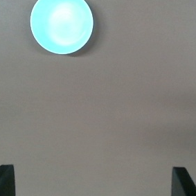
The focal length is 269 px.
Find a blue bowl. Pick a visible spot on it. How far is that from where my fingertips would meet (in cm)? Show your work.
Where the fingertips would meet: at (95, 172), depth ≈ 16.4 cm
Blue bowl: at (61, 22), depth ≈ 54.1 cm
Forward = object depth - fingertip depth = 54.1 - 16.4 = 37.7 cm
Right of the fingertips ≈ -9.3 cm
Down from the fingertips ≈ -16.6 cm
Distance = √(forward² + right² + down²) = √(37.7² + (-9.3)² + (-16.6)²) = 42.2 cm
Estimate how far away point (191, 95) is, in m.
0.571
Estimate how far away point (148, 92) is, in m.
0.571
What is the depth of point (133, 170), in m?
0.596
